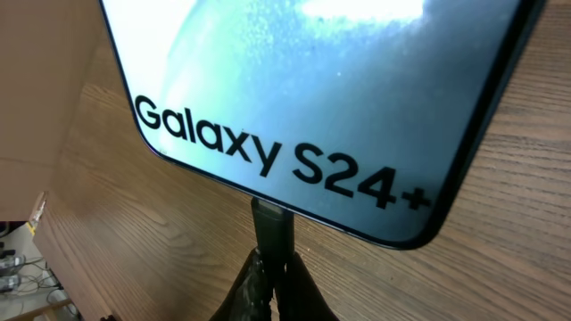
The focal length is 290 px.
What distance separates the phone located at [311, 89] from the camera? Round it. 5 centimetres
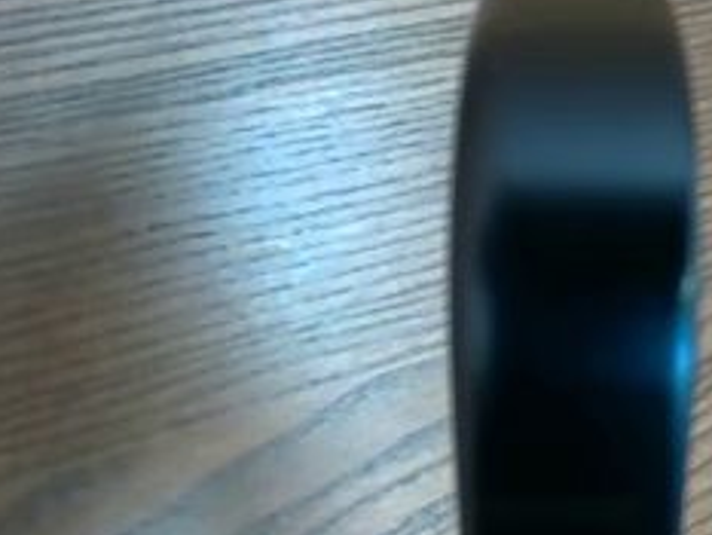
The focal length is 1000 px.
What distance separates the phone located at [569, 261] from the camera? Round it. 5 centimetres
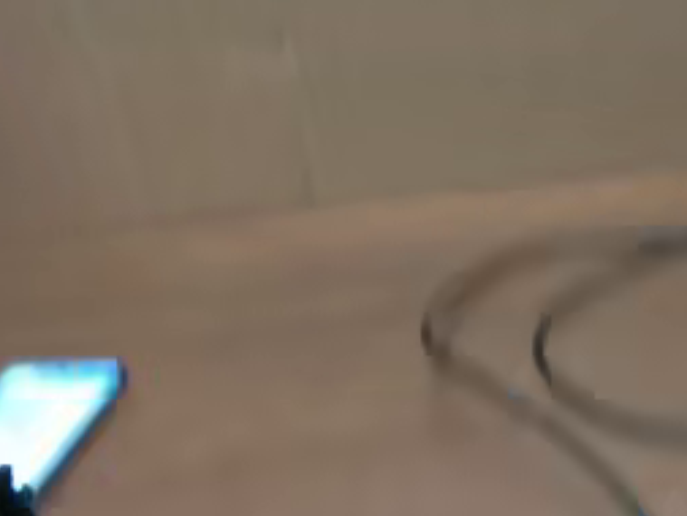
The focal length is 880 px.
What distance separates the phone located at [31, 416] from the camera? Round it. 48 centimetres
